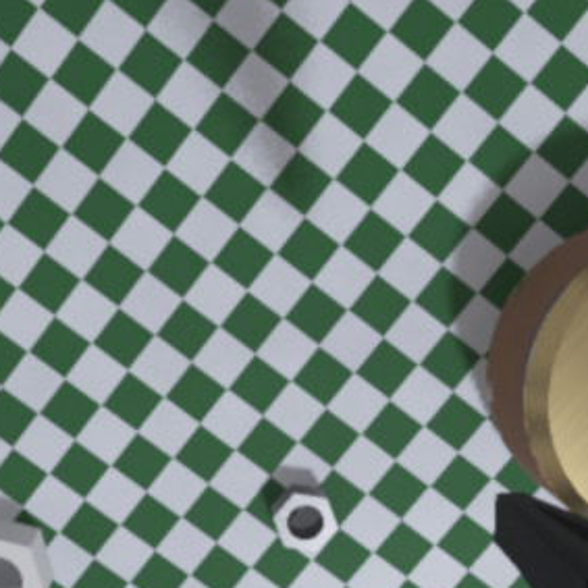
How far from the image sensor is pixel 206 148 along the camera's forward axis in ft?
0.705

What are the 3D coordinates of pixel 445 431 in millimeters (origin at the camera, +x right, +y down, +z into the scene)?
(43, 40, 231)

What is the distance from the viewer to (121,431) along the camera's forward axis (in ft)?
0.724

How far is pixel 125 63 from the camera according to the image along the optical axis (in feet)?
0.689

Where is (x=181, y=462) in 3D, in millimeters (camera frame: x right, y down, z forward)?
(-33, 49, 224)

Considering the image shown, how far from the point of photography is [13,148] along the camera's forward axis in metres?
0.209

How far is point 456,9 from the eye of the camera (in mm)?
219

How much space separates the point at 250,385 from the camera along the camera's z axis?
22.3 centimetres

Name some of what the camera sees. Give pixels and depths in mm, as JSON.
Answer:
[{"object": "nut", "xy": [304, 535], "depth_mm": 225}]

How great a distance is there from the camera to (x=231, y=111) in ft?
0.704

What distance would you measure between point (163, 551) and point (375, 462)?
0.068 m

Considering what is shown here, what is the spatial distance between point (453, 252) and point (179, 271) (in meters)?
0.077

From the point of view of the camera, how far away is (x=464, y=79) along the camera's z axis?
0.725ft
